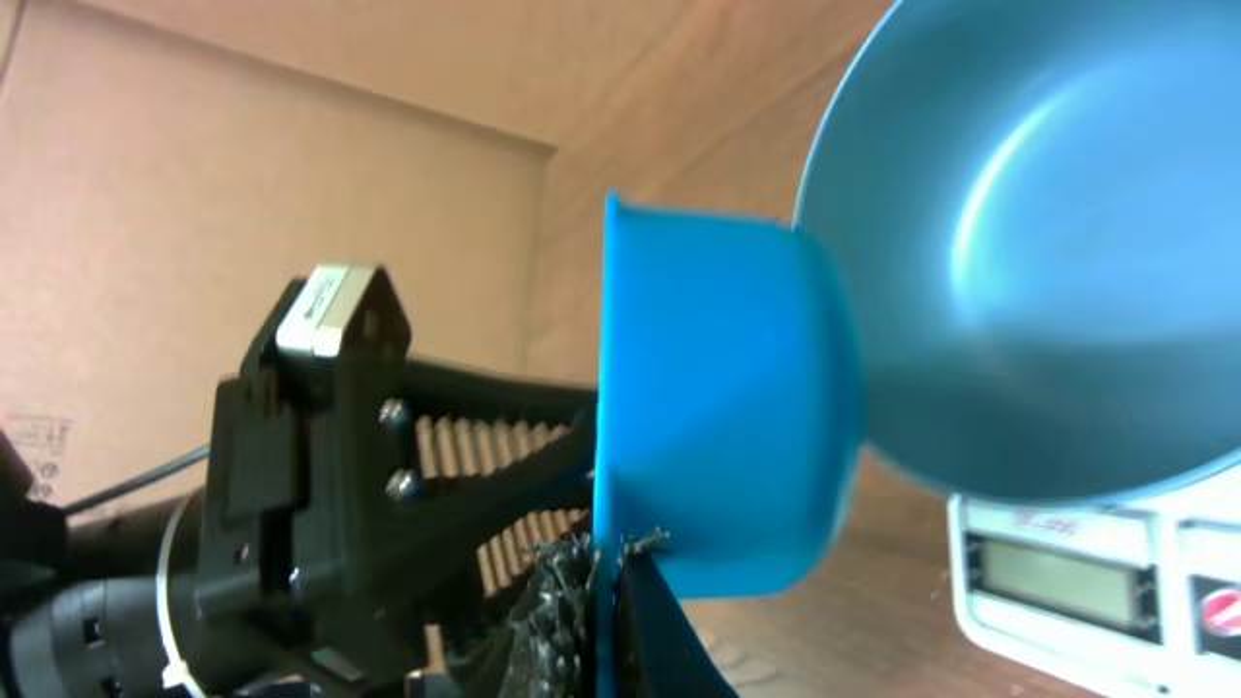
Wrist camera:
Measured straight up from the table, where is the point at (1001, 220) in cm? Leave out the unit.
4.4

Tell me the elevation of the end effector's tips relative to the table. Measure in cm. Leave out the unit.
21.7

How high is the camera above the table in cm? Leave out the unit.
26.1

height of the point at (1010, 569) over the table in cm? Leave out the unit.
1.9

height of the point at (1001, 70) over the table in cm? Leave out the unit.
6.2

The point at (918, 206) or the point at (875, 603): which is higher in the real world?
point at (918, 206)

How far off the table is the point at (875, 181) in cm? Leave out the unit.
7.9

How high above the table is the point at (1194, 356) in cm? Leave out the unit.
4.1

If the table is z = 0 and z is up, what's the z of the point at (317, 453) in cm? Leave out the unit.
25.9

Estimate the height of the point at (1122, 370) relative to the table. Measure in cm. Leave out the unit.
4.2

